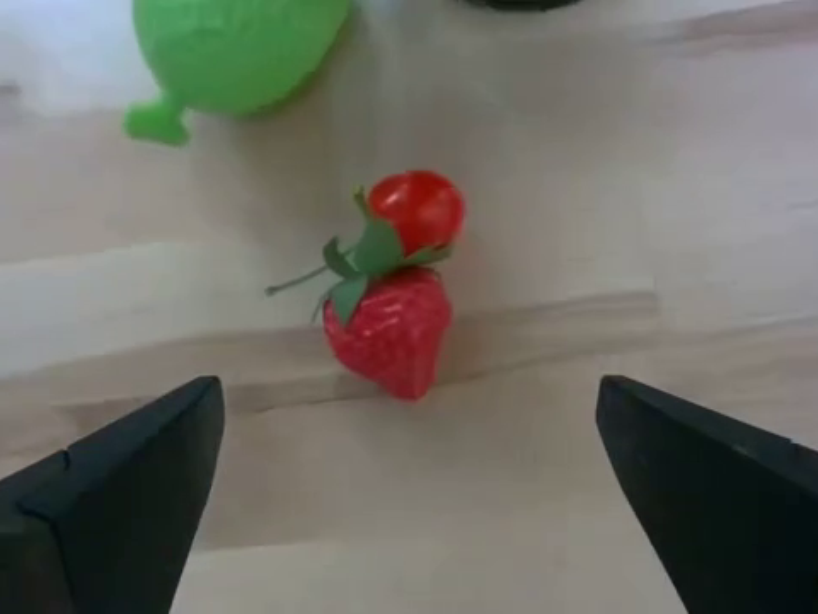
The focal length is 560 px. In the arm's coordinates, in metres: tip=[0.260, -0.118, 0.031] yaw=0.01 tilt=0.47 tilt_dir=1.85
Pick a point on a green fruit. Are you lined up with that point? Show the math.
Green fruit: pixel (241, 41)
Spot straight below the gripper: (431, 389)
Gap right in the picture ≈ -0.042 m
Gap up in the picture ≈ 0.080 m
Picture right, in the arm's axes = (cos(yaw), sin(yaw)) = (cos(0.01), sin(0.01)) = (1.000, 0.010)
Picture up, in the arm's axes = (-sin(yaw), cos(yaw)) = (-0.010, 1.000)
Move = gap right · picture right + gap up · picture up = -0.042 · (1.000, 0.010) + 0.080 · (-0.010, 1.000) = (-0.043, 0.080) m
New position = tip + move = (0.260, -0.118) + (-0.043, 0.080) = (0.217, -0.038) m
Distance to move = √((-0.043)² + 0.080²) = 0.091 m
Lined up (within 0.02 m)? 0.091 ≥ 0.02, so no
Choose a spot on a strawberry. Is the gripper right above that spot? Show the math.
Strawberry: pixel (389, 330)
Spot straight below the gripper: (431, 389)
Gap right in the picture ≈ -0.010 m
Gap up in the picture ≈ 0.014 m
Picture right, in the arm's axes = (cos(yaw), sin(yaw)) = (cos(0.01), sin(0.01)) = (1.000, 0.010)
Picture up, in the arm's axes = (-sin(yaw), cos(yaw)) = (-0.010, 1.000)
Move = gap right · picture right + gap up · picture up = -0.010 · (1.000, 0.010) + 0.014 · (-0.010, 1.000) = (-0.010, 0.014) m
New position = tip + move = (0.260, -0.118) + (-0.010, 0.014) = (0.250, -0.104) m
Distance to move = √((-0.010)² + 0.014²) = 0.017 m
Lined up (within 0.02 m)? 0.017 < 0.02, so yes
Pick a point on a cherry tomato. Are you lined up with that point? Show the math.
Cherry tomato: pixel (416, 208)
Spot straight below the gripper: (431, 389)
Gap right in the picture ≈ -0.004 m
Gap up in the picture ≈ 0.044 m
Picture right, in the arm's axes = (cos(yaw), sin(yaw)) = (cos(0.01), sin(0.01)) = (1.000, 0.010)
Picture up, in the arm's axes = (-sin(yaw), cos(yaw)) = (-0.010, 1.000)
Move = gap right · picture right + gap up · picture up = -0.004 · (1.000, 0.010) + 0.044 · (-0.010, 1.000) = (-0.004, 0.044) m
New position = tip + move = (0.260, -0.118) + (-0.004, 0.044) = (0.256, -0.074) m
Distance to move = √((-0.004)² + 0.044²) = 0.044 m
Lined up (within 0.02 m)? 0.044 ≥ 0.02, so no
